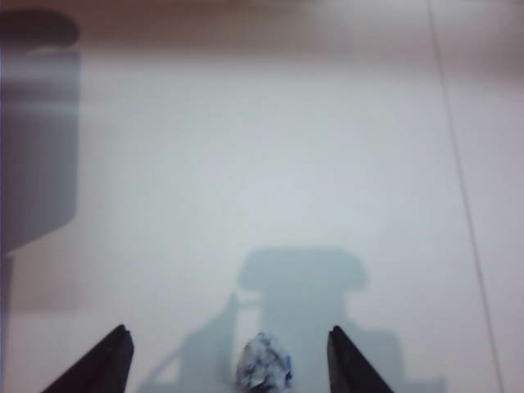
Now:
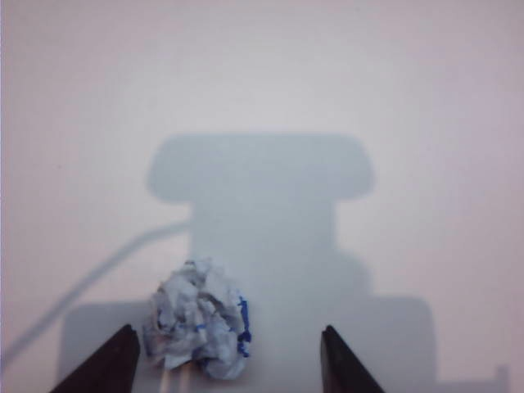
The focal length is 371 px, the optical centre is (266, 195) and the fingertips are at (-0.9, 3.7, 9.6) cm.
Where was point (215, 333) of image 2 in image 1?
[274, 371]
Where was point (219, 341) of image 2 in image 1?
[276, 376]
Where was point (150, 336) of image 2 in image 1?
[241, 372]
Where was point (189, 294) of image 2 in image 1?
[262, 348]
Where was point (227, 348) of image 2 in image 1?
[280, 379]
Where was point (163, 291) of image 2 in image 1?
[248, 346]
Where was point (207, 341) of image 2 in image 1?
[271, 374]
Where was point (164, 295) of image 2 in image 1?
[249, 348]
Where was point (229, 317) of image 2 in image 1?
[281, 363]
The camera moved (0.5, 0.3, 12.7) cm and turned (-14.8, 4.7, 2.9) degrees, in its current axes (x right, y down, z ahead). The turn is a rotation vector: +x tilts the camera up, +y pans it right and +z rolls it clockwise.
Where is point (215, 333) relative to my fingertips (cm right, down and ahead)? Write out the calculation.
In image 1: (274, 371)
Lens distortion: small
Without the rotation = (274, 371) rotated by (14.8, -4.7, -2.9) degrees = (250, 265)
Shift in y = 265 - 333 = -68 px
Pixels from centre = 265 - 195 = 70 px
Depth = (focal length × move down - pixels from centre × move ahead) / shift = (371 × 0.3 - 70 × 12.7) / (-68) = (111.3 - 889) / (-68) = -777.7 / (-68) = 11.4 cm
Right of the camera = (x - centre x) × depth / focal length = (215 - 266) × 11.4 / 371 = -1.6 cm
Down from the camera = (y - centre y) × depth / focal length = (333 - 195) × 11.4 / 371 = 4.2 cm
Offset = (right, down, depth) - fingertips = (-1.6, 4.2, 11.4) - (-0.9, 3.7, 9.6) = (-0.7, 0.5, 1.8) cm
Between the fingers? maybe
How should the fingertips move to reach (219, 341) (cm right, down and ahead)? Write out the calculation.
In image 1: (276, 376)
Lens distortion: small
Without the rotation = (276, 376) rotated by (14.8, -4.7, -2.9) degrees = (252, 269)
Shift in y = 269 - 341 = -72 px
Pixels from centre = 269 - 195 = 74 px
Depth = (focal length × move down - pixels from centre × move ahead) / shift = (371 × 0.3 - 74 × 12.7) / (-72) = (111.3 - 939.8) / (-72) = -828.5 / (-72) = 11.5 cm
Right of the camera = (x - centre x) × depth / focal length = (219 - 266) × 11.5 / 371 = -1.5 cm
Down from the camera = (y - centre y) × depth / focal length = (341 - 195) × 11.5 / 371 = 4.5 cm
Offset = (right, down, depth) - fingertips = (-1.5, 4.5, 11.5) - (-0.9, 3.7, 9.6) = (-0.6, 0.8, 1.9) cm
Between the fingers? maybe
